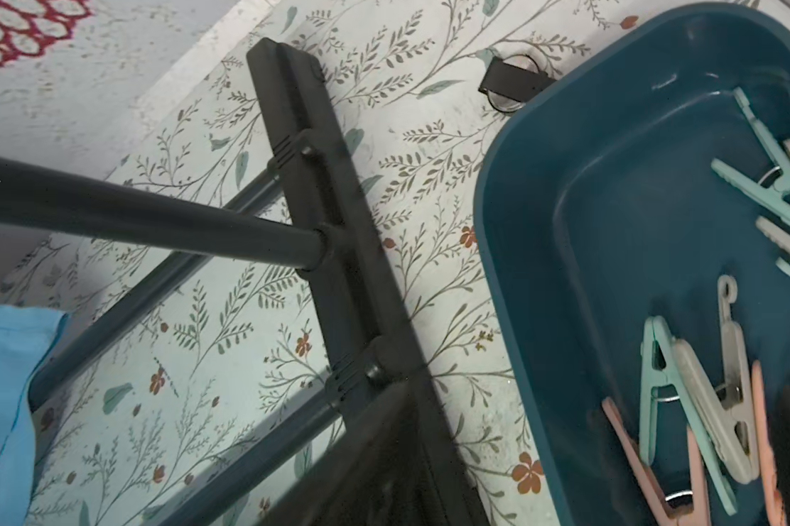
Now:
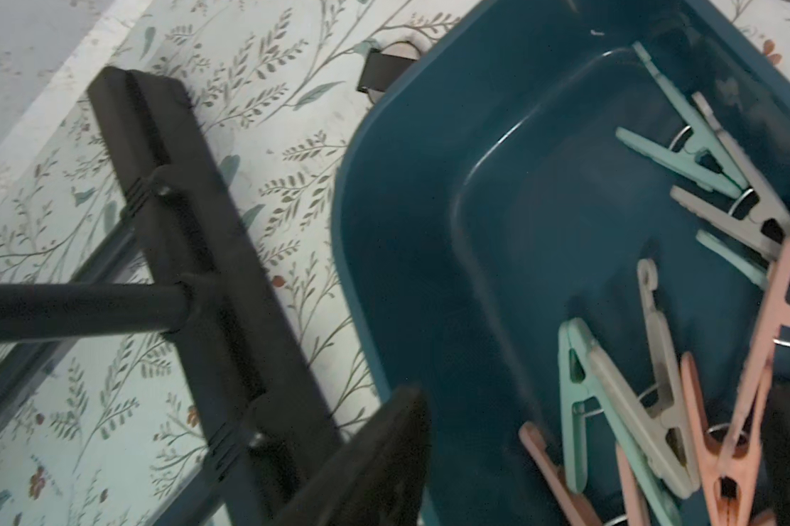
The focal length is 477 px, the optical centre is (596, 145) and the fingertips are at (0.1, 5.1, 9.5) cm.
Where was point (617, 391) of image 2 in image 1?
[697, 382]
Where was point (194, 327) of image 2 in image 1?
[327, 269]
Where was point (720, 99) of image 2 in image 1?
out of view
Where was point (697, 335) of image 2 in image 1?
[765, 347]
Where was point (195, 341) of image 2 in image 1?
[327, 280]
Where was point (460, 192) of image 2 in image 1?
[564, 192]
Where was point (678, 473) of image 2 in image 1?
[742, 460]
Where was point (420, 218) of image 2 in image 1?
[534, 210]
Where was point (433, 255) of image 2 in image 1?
[540, 242]
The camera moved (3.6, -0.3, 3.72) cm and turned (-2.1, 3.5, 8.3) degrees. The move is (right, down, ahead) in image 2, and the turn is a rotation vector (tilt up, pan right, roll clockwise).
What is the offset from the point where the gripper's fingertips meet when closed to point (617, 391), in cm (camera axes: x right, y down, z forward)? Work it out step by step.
In image 1: (697, 382)
Lens distortion: small
Without the rotation = (697, 382) rotated by (2.1, -3.5, -8.3) degrees = (696, 343)
Shift in x = 696 - 617 = 79 px
Pixels from centre = 696 - 596 = 100 px
Depth = (focal length * move right - pixels from centre * move ahead) / shift = (477 * 3.6 - 100 * 3.72) / 79 = (1717.2 - 372) / 79 = 1345.2 / 79 = 17.0 cm
Right of the camera: about 0.7 cm
Down from the camera: about 8.2 cm
Offset = (right, down, depth) - fingertips = (0.7, 8.2, 17.0) - (0.1, 5.1, 9.5) = (0.6, 3.1, 7.5) cm
Between the fingers? no
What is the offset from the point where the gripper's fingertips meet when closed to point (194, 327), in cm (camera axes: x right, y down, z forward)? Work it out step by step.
In image 1: (327, 269)
Lens distortion: small
Without the rotation = (327, 269) rotated by (2.1, -3.5, -8.3) degrees = (311, 295)
Shift in x = 311 - 194 = 117 px
Pixels from centre = 311 - 596 = -285 px
Depth = (focal length * move right - pixels from centre * move ahead) / shift = (477 * 3.6 - (-285) * 3.72) / 117 = (1717.2 - (-1060.2)) / 117 = 2777.4 / 117 = 23.7 cm
Right of the camera: about -20.1 cm
Down from the camera: about 8.5 cm
Offset = (right, down, depth) - fingertips = (-20.1, 8.5, 23.7) - (0.1, 5.1, 9.5) = (-20.2, 3.4, 14.2) cm
Between the fingers? no
